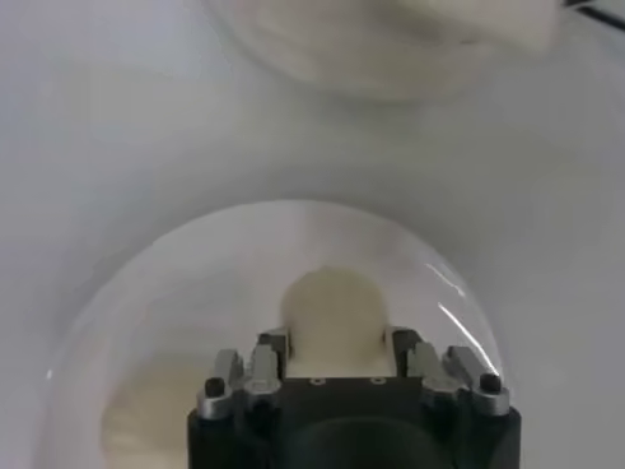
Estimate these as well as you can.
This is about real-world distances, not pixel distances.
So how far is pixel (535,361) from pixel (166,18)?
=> 375 mm
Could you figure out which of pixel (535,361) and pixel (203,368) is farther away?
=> pixel (535,361)
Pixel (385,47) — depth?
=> 306 mm
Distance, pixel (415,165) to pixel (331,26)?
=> 116 mm
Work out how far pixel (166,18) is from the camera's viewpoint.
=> 288 mm
